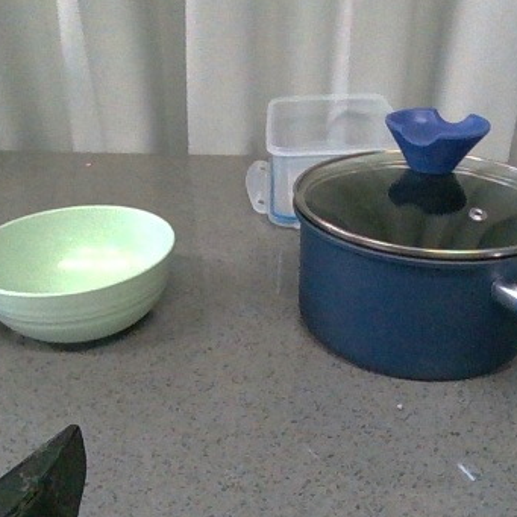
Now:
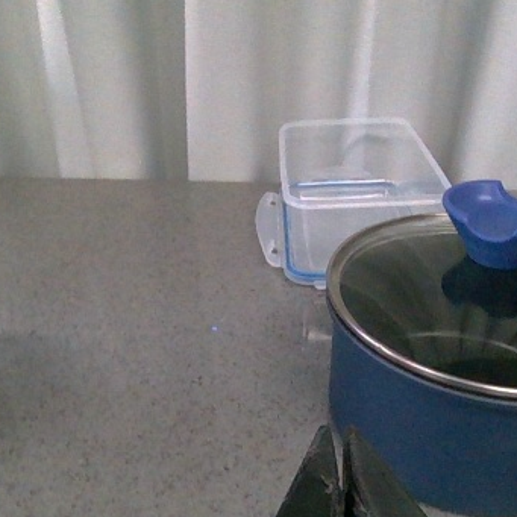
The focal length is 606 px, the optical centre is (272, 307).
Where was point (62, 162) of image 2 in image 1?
[75, 138]
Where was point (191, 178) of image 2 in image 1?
[191, 151]
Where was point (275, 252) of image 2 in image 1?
[261, 202]
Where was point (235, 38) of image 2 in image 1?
[230, 24]
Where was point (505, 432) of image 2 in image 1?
[430, 291]
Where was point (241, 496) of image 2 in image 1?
[221, 365]
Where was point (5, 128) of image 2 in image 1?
[24, 107]
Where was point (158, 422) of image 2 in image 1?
[154, 319]
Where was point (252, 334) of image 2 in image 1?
[238, 262]
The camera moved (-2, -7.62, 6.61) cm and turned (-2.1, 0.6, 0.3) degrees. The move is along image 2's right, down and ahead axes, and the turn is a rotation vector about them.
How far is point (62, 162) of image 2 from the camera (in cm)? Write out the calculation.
Same point in image 1: (75, 138)
Lens distortion: small
Corrected for the turn = (75, 138) rotated by (2.1, -0.6, -0.3) degrees = (65, 114)
Shift in y = 114 − 162 = -48 px
Pixels from centre = 114 − 307 = -193 px
Depth = (focal length × move down − pixels from centre × move ahead) / shift = (606 × (-7.62) − (-193) × 6.61) / (-48) = (-4617.72 − (-1275.73)) / (-48) = -3341.99 / (-48) = 69.6 cm
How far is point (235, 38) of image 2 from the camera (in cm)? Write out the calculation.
Same point in image 1: (230, 24)
Lens distortion: small
Corrected for the turn = (230, 24) rotated by (2.1, -0.6, -0.3) degrees = (221, -4)
Shift in y = -4 − 38 = -42 px
Pixels from centre = -4 − 307 = -311 px
Depth = (focal length × move down − pixels from centre × move ahead) / shift = (606 × (-7.62) − (-311) × 6.61) / (-42) = (-4617.72 − (-2055.71)) / (-42) = -2562.01 / (-42) = 61.0 cm
